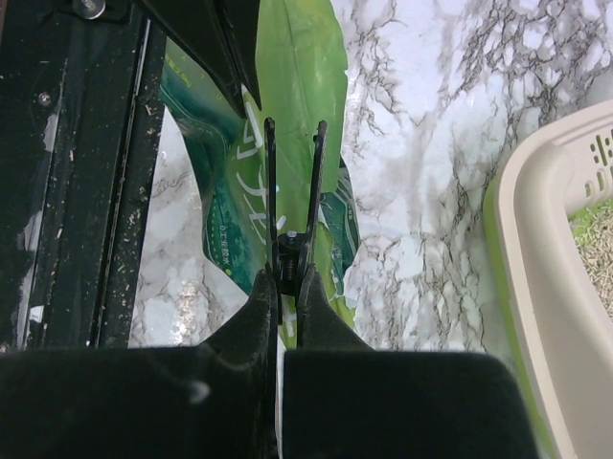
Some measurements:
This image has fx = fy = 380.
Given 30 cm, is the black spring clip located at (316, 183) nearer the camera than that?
yes
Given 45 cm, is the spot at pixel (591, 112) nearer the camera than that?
yes
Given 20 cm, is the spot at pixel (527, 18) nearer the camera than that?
no
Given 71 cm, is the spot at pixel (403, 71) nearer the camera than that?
yes
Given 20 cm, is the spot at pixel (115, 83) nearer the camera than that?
no
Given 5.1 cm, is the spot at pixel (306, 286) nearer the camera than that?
no
